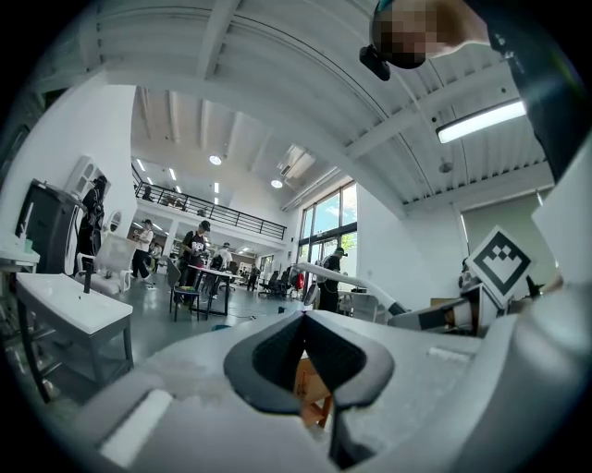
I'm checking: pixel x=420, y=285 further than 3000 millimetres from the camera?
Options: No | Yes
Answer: No
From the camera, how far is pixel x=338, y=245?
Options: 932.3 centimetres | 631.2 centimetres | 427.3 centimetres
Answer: 427.3 centimetres
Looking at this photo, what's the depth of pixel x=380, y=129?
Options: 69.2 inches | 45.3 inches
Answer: 45.3 inches
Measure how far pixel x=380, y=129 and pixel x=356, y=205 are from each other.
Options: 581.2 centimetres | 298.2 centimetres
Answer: 298.2 centimetres
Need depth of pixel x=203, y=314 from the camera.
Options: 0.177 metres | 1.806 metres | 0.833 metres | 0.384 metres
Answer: 1.806 metres
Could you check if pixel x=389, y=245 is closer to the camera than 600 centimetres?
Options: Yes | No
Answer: Yes
